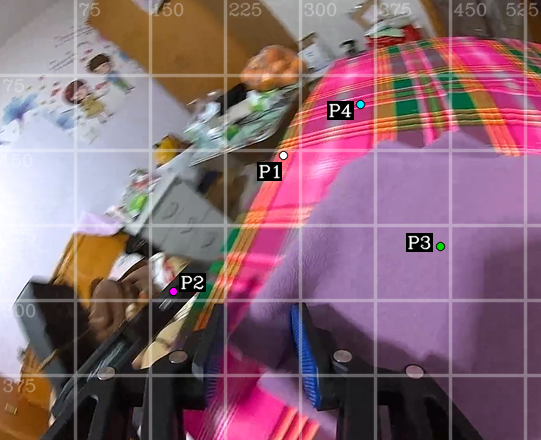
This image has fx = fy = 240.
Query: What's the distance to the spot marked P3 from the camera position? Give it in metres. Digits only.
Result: 0.121
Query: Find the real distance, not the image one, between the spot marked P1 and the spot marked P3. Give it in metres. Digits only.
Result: 0.270
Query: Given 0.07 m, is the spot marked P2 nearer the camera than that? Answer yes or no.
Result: no
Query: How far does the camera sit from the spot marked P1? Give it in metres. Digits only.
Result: 0.353
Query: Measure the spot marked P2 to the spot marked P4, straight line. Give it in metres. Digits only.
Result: 0.341
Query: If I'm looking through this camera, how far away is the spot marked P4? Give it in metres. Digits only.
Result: 0.316
